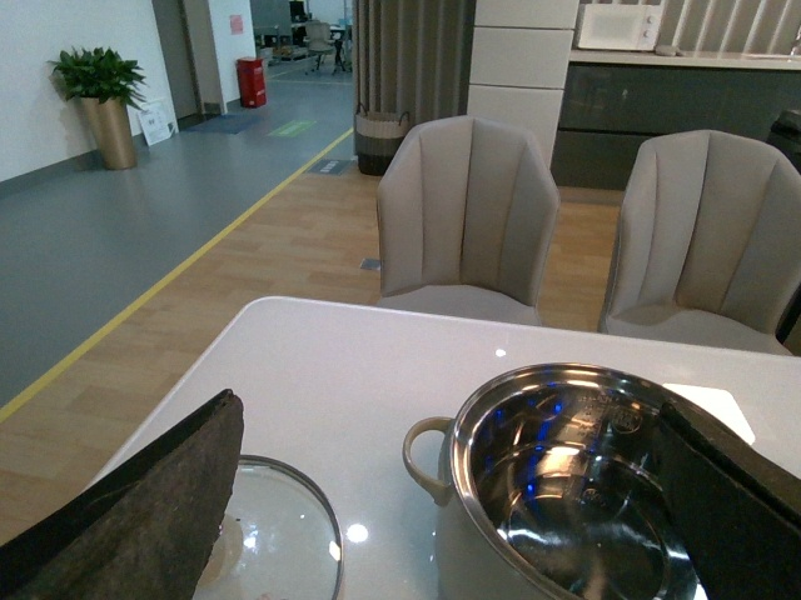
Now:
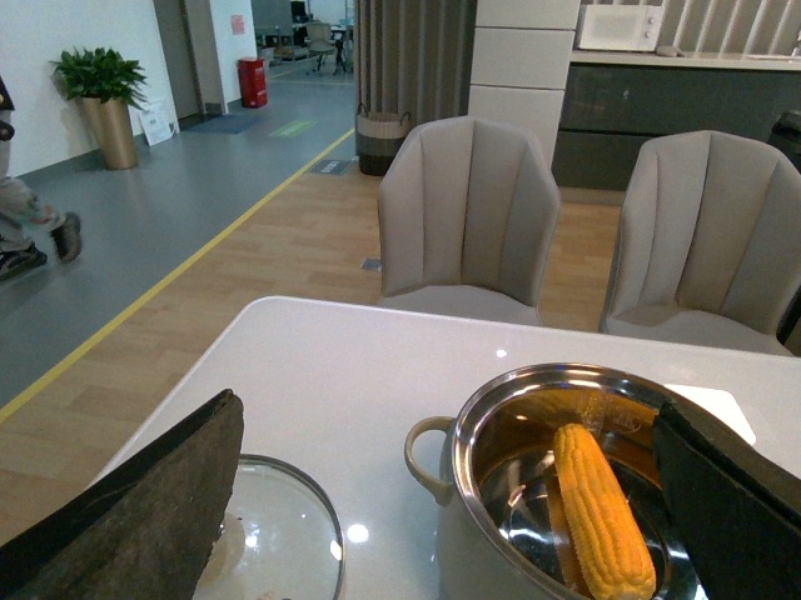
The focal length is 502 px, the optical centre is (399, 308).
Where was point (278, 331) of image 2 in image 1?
[277, 332]
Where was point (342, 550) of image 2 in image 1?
[341, 551]
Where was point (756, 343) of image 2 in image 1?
[755, 342]
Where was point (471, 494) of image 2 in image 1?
[469, 495]
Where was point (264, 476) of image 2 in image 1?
[263, 477]
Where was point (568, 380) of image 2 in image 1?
[567, 380]
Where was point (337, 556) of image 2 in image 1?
[336, 557]
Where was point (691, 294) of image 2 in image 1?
[690, 293]
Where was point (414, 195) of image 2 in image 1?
[413, 195]
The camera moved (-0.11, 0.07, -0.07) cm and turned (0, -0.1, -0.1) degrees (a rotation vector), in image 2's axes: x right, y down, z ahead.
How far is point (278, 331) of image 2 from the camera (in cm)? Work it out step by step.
In image 1: (277, 332)
Lens distortion: small
Corrected for the turn = (277, 332) rotated by (0, 0.1, 0.1) degrees = (278, 332)
Shift in y = 332 - 331 = 1 px, too small to triangulate
Depth ≈ 76.4 cm
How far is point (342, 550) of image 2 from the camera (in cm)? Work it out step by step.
In image 1: (341, 551)
Lens distortion: small
Corrected for the turn = (341, 551) rotated by (0, 0.1, 0.1) degrees = (341, 551)
Shift in x = 341 - 342 = -1 px, too small to triangulate
Depth ≈ 45.3 cm
